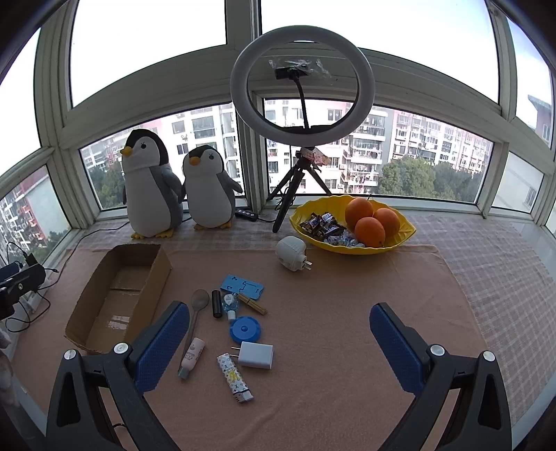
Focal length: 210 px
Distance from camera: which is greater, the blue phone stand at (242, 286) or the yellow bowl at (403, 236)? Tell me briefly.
the yellow bowl
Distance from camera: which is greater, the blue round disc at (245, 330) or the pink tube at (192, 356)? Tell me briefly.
the blue round disc
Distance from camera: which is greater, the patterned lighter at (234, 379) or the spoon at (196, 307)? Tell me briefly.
the spoon
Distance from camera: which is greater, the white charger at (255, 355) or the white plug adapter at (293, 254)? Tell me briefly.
the white plug adapter
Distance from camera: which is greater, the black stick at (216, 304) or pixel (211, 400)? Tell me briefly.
the black stick at (216, 304)
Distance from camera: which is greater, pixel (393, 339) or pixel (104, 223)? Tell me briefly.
pixel (104, 223)
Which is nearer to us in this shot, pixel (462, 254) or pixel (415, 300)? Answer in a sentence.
The closer one is pixel (415, 300).
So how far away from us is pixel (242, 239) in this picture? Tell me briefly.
About 51.5 centimetres.
